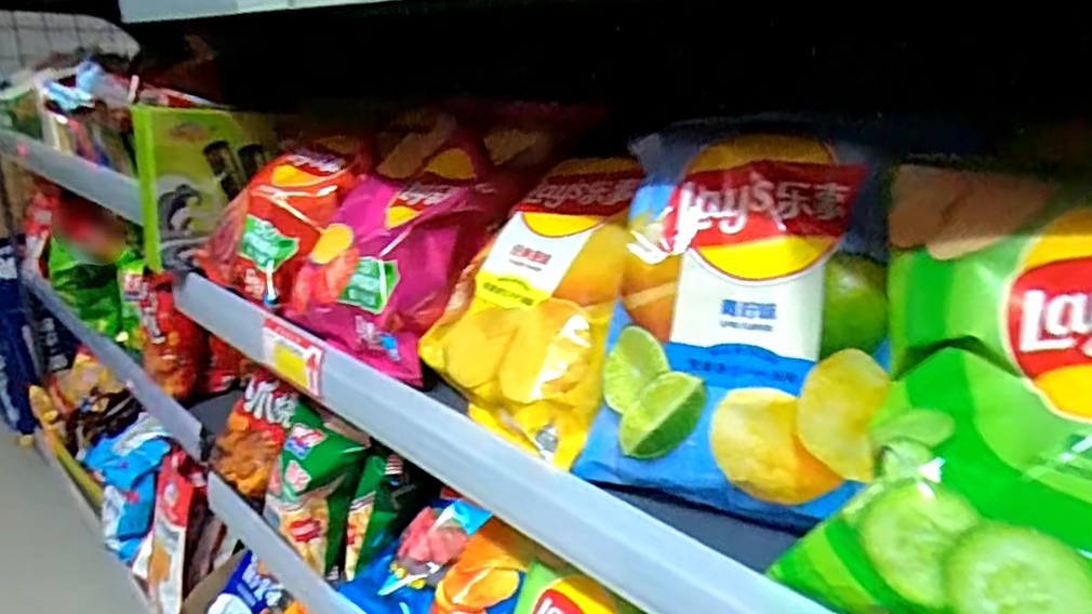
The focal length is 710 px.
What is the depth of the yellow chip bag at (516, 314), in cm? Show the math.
Edges: (637, 161), (482, 425)
Actual size ≈ 17.8 cm
Size in the image = √((637 − 482)² + (425 − 161)²) = 306 px
Distance from the camera = focal length × actual size / size in the image = 710 × 17.8 / 306 = 41.3 cm
